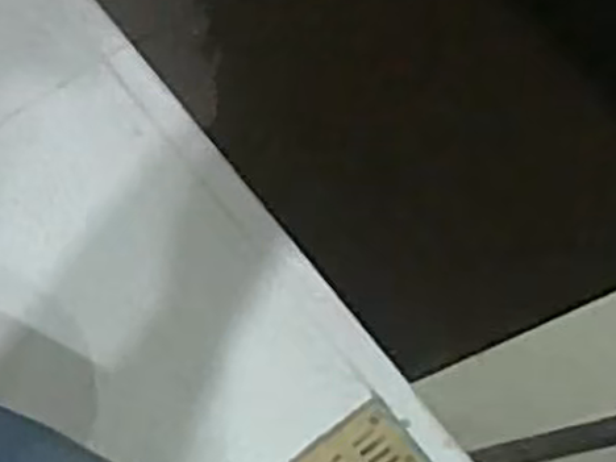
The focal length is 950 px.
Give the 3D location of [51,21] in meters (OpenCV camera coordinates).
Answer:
(-0.276, -0.230, 1.014)

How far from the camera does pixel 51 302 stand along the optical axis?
35.94 inches

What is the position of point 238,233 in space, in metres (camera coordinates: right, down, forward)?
(-0.071, 0.003, 0.988)

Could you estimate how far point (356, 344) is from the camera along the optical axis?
971mm

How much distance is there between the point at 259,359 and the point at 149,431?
13.3 cm

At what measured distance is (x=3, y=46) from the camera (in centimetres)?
98.2

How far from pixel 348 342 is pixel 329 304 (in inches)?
1.63

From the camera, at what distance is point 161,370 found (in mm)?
913

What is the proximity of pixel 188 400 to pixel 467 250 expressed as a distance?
0.69 metres

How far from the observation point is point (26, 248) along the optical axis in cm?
92.5

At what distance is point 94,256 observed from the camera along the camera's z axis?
0.95 m

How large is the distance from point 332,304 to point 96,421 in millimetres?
264

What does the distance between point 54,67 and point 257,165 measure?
2.457 feet

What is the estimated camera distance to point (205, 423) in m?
0.90

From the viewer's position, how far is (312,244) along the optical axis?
0.31m

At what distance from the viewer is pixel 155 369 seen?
2.994 ft

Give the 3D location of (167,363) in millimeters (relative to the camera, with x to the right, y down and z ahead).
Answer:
(-134, 129, 918)
